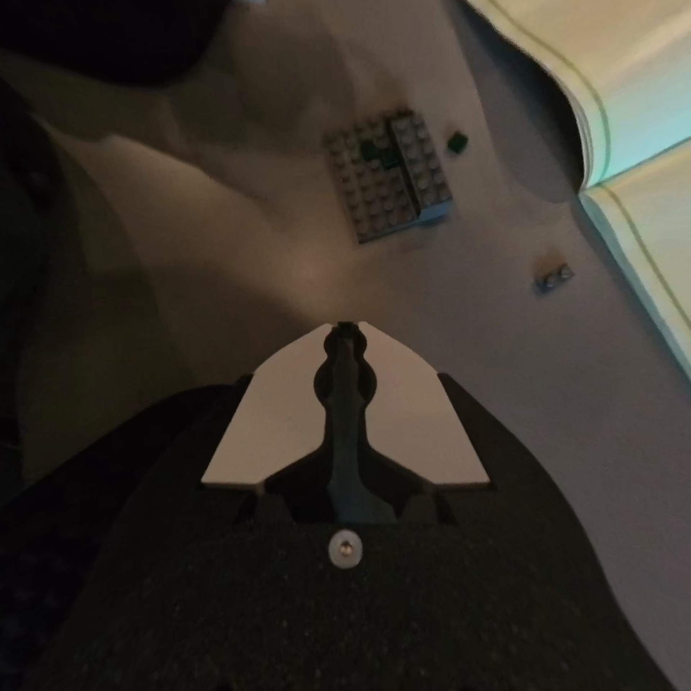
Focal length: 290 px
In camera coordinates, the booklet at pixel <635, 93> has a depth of 12.7 centimetres.
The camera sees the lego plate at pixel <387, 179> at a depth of 15.4 centimetres.
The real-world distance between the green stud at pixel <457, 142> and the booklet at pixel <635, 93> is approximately 7.3 centimetres.
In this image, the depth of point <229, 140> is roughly 16.5 centimetres.
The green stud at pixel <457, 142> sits 15.1 centimetres from the camera.
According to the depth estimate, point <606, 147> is 13.1 centimetres from the camera.
